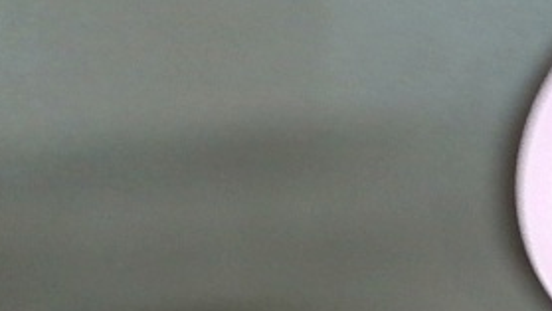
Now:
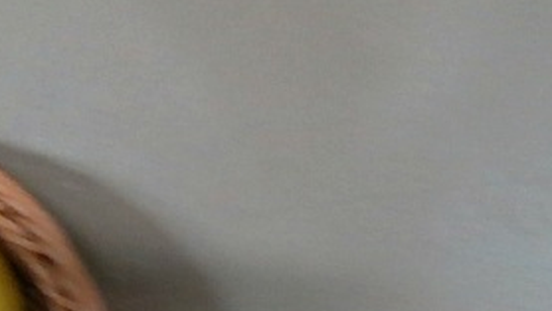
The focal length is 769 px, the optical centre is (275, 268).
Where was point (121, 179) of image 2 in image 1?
out of view
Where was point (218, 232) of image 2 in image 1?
out of view
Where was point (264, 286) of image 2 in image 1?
out of view
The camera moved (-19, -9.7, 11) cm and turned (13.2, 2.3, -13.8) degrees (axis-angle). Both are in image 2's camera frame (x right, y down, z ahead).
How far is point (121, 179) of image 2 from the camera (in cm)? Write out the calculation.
Match in image 1: out of view, so can't triangulate
Depth by eye ~ 34.8 cm
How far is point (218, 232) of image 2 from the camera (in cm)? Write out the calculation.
Match in image 1: out of view, so can't triangulate
Depth by eye ~ 33.9 cm
